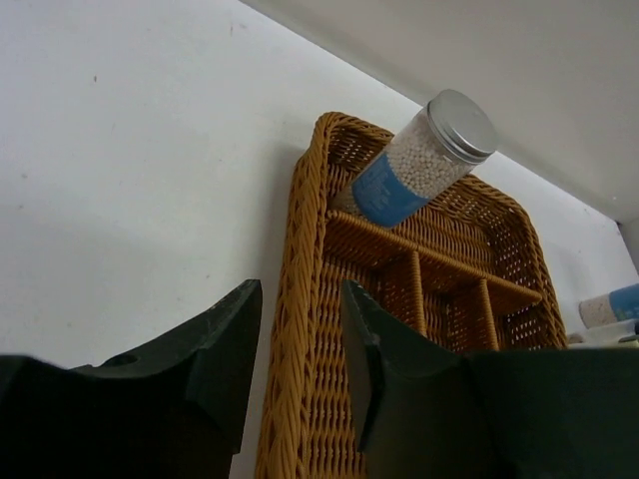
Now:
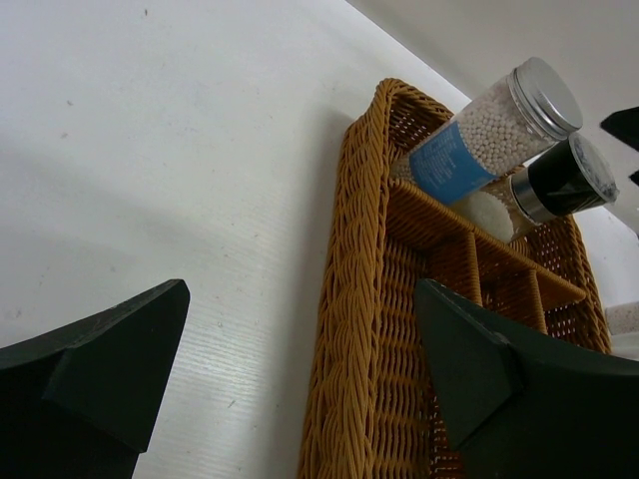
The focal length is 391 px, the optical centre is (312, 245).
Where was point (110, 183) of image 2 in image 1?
[65, 245]
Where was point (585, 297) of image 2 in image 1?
[542, 299]
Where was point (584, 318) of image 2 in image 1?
[542, 319]
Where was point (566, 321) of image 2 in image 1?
[527, 323]
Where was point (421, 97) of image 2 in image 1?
[364, 125]
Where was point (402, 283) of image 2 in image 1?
hidden
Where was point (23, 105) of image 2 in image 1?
out of view
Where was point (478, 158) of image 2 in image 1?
[408, 185]
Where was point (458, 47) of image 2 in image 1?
[412, 63]
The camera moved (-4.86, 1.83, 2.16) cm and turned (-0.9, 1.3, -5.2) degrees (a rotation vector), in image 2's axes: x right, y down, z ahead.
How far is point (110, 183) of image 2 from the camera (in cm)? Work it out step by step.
In image 1: (65, 245)
Lens distortion: small
Without the rotation = (65, 245) rotated by (0.9, -1.3, 5.2) degrees = (54, 216)
Disparity in x = 54 - 110 = -56 px
Pixels from centre = 54 - 312 = -258 px
Depth = (focal length * move right - pixels from centre * move ahead) / disparity = (391 * (-4.86) - (-258) * 2.16) / (-56) = (-1900.26 - (-557.28)) / (-56) = -1342.98 / (-56) = 24.0 cm
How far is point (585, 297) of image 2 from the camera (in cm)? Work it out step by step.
In image 1: (542, 299)
Lens distortion: small
Without the rotation = (542, 299) rotated by (0.9, -1.3, 5.2) degrees = (524, 312)
Disparity in x = 524 - 585 = -61 px
Pixels from centre = 524 - 312 = 212 px
Depth = (focal length * move right - pixels from centre * move ahead) / disparity = (391 * (-4.86) - 212 * 2.16) / (-61) = (-1900.26 - 457.92) / (-61) = -2358.18 / (-61) = 38.7 cm
